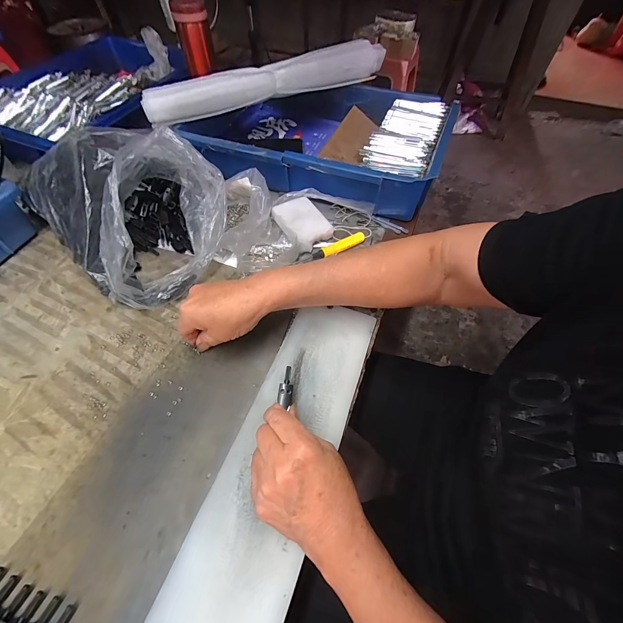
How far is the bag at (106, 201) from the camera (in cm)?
40.5
